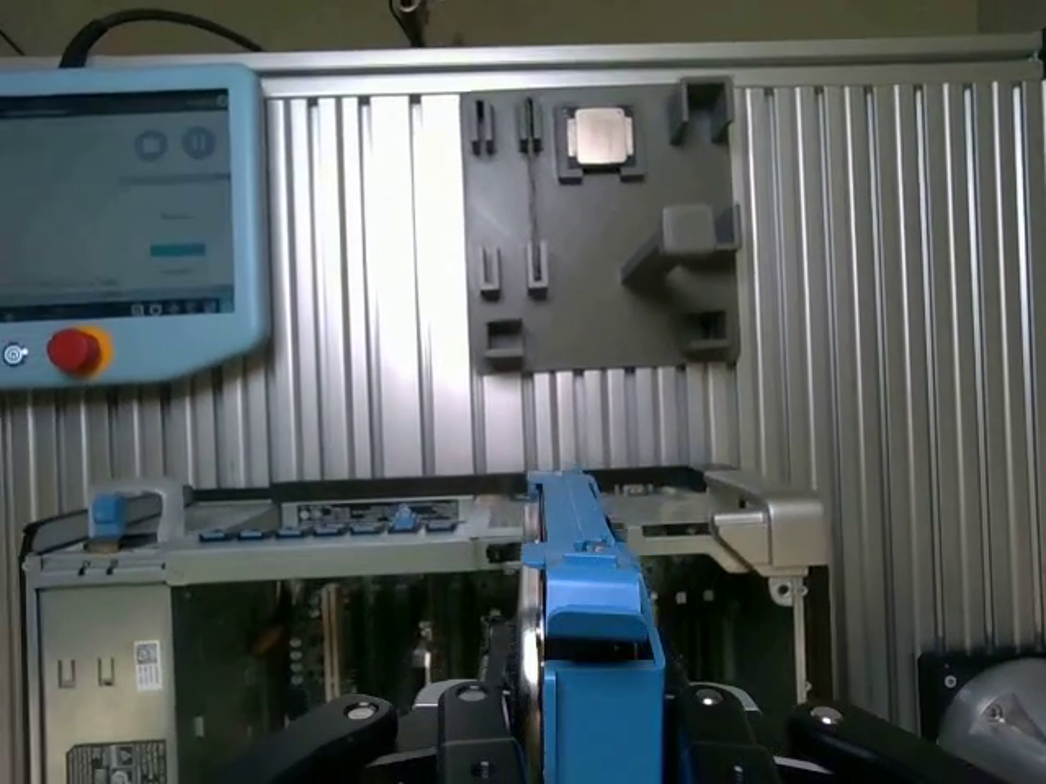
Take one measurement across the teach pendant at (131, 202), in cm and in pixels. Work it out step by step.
Actual size ≈ 22.5 cm
Edges: (129, 69), (135, 383)
Size in the image = sqrt((135 - 129)^2 + (383 - 69)^2) = 314 px
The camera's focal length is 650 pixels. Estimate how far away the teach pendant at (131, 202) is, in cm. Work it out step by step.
Depth = focal length * actual size / size in the image = 650 * 22.5 / 314 = 46.6 cm
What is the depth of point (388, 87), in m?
0.495
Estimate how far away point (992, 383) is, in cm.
50.7
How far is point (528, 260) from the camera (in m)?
0.470
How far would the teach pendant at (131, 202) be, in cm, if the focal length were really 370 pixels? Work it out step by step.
Depth = focal length * actual size / size in the image = 370 * 22.5 / 314 = 26.5 cm
